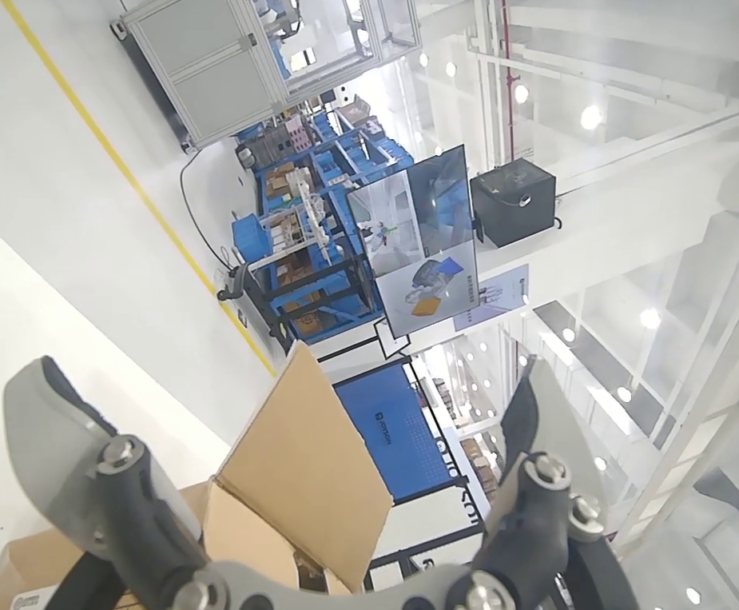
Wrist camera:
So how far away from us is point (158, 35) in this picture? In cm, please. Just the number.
263.7
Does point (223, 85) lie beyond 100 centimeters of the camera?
yes
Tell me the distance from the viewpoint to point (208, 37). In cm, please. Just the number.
273.9
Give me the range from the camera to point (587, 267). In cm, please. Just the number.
408.0
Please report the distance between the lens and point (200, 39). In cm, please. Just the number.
272.8
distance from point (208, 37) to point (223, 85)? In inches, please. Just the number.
12.3
